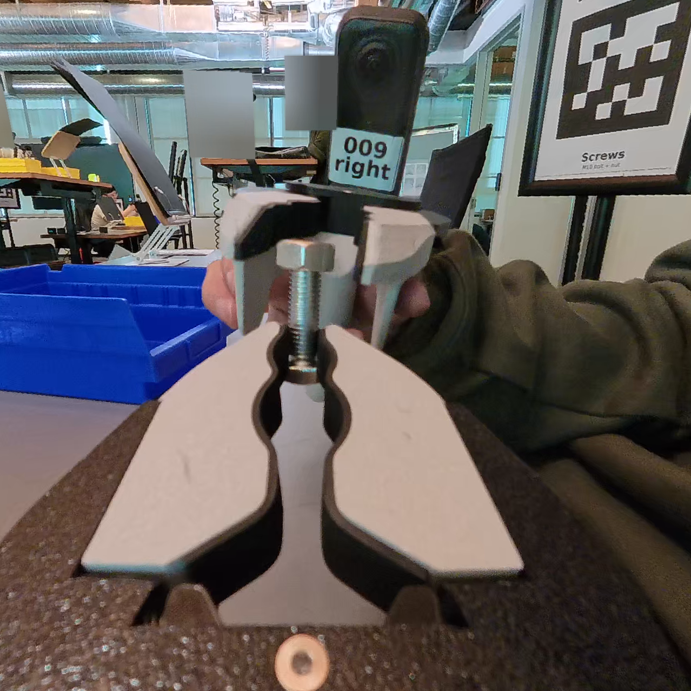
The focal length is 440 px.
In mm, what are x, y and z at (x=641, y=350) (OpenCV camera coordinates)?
(184, 5, 296)

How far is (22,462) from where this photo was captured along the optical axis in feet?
0.953

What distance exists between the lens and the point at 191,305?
554 mm

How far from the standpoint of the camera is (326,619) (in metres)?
0.187

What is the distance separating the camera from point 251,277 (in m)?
0.173

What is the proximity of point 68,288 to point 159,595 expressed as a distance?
64.1 centimetres

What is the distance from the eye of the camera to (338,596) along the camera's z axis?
0.654 feet

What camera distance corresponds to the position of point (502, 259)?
13.930 feet

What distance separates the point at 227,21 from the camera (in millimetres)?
5071

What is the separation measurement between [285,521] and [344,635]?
0.689 feet

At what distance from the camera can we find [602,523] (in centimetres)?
24.7

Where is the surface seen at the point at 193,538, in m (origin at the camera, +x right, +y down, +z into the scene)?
(-0.024, 0.030, 0.063)

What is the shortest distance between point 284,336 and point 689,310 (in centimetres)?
29.6

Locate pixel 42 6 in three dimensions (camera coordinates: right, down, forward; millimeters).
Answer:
(-3393, -3742, 4709)

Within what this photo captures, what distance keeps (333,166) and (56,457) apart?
0.924 feet

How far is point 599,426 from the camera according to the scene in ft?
0.939
